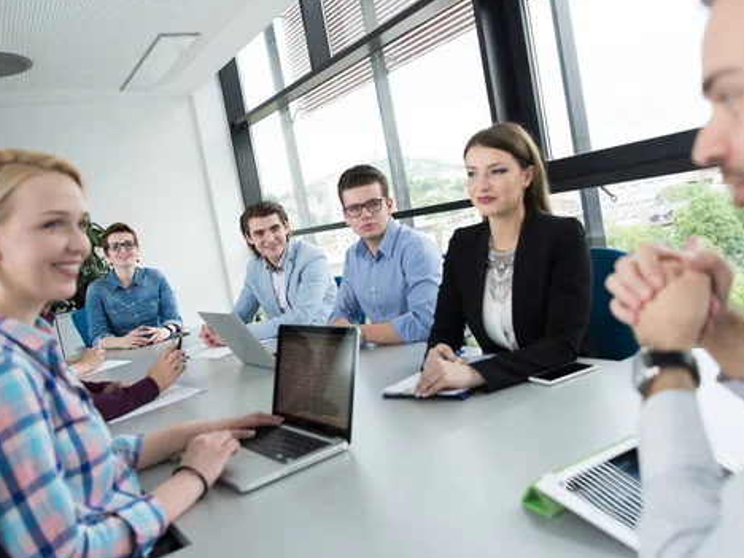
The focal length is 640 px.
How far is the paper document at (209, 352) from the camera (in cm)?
294.0
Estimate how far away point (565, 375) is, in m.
1.71
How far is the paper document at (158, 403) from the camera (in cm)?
215.8
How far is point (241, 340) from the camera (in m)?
2.53
